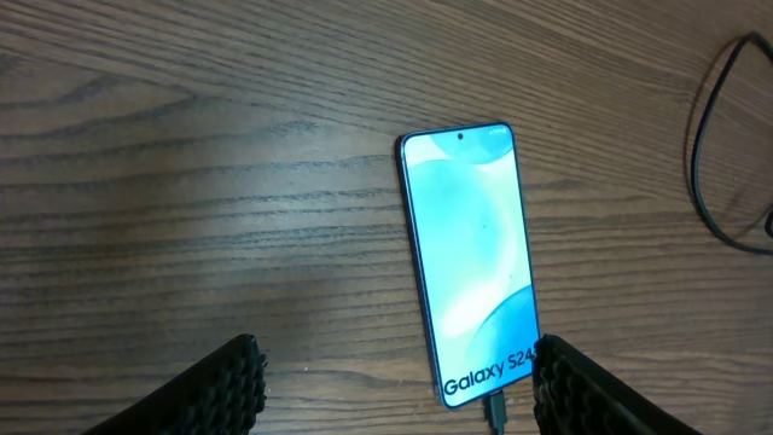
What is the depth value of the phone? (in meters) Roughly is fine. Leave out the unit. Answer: 0.23
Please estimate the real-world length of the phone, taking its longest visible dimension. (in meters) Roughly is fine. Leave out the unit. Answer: 0.16
